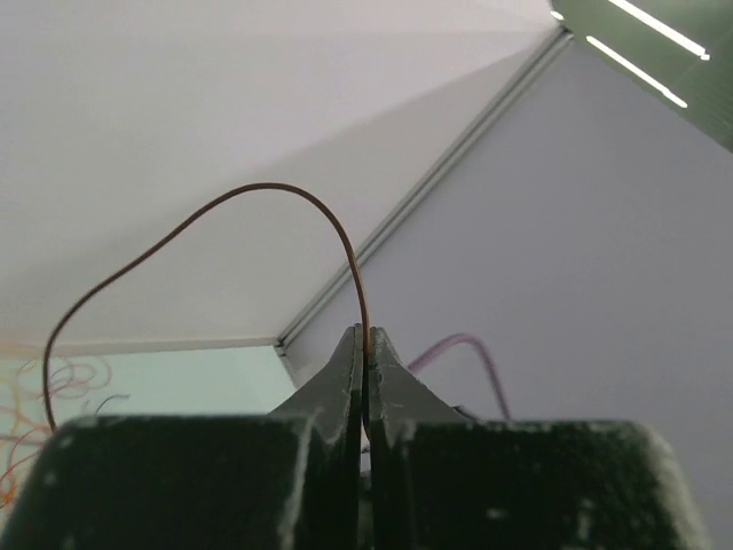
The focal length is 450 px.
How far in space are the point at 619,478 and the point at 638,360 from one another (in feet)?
2.83

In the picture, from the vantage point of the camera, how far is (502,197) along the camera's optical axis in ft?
3.04

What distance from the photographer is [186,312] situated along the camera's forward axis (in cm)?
89.2

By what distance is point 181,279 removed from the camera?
2.660 ft

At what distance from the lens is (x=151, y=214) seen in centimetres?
67.0

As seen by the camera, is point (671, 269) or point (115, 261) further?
point (671, 269)

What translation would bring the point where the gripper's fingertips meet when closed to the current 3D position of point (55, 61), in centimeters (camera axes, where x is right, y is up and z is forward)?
(-32.4, 24.2, 30.9)

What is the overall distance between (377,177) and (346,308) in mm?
352

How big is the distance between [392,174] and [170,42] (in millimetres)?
513

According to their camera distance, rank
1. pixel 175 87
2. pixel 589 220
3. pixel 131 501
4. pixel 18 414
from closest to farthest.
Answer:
pixel 131 501
pixel 175 87
pixel 18 414
pixel 589 220

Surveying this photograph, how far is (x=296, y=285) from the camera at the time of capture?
105.1 cm

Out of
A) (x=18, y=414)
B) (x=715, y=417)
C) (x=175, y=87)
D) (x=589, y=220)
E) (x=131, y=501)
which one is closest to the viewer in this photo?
(x=131, y=501)

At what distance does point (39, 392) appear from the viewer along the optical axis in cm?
68.1

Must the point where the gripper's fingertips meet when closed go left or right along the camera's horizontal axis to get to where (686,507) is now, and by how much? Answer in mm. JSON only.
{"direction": "right", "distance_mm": 24}

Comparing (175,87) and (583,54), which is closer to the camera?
(175,87)

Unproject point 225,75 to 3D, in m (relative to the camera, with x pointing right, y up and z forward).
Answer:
(-0.187, 0.261, 0.571)

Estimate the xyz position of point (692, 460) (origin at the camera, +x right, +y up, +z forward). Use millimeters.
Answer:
(513, -289, 705)

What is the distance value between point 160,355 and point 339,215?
456 millimetres

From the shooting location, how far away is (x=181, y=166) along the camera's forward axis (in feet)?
2.08

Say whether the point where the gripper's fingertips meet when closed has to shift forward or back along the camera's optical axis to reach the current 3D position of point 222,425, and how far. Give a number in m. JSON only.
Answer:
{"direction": "back", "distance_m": 0.115}

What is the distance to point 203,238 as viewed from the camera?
2.518 ft

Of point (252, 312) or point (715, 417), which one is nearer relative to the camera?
point (715, 417)

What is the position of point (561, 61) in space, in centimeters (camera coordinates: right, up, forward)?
(38.4, 43.6, 89.0)

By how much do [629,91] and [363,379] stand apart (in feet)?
3.07

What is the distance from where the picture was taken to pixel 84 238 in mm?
634

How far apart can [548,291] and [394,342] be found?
354 millimetres

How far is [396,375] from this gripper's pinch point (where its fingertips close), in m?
0.05
